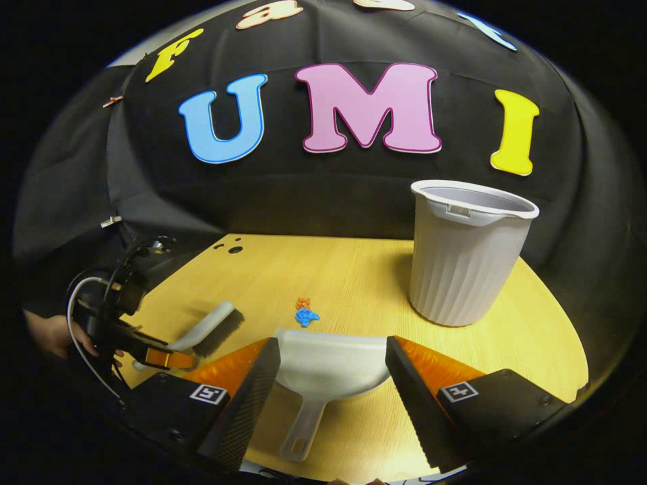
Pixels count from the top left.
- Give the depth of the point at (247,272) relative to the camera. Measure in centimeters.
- 55.1cm
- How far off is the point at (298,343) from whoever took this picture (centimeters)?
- 31.8cm
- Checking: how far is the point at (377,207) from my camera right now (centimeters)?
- 58.2cm
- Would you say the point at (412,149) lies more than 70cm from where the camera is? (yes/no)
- No
